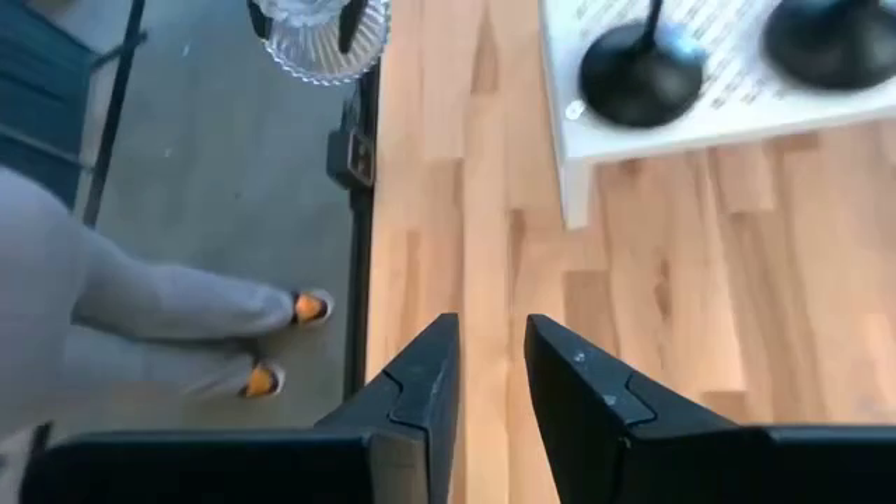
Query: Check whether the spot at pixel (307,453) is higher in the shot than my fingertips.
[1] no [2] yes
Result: [1]
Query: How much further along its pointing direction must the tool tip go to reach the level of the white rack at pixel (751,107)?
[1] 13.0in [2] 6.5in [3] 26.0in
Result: [2]
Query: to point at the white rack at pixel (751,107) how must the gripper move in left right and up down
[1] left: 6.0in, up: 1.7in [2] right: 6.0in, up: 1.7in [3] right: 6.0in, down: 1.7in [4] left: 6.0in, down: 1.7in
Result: [2]
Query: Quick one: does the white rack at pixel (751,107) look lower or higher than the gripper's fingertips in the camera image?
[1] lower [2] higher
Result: [2]
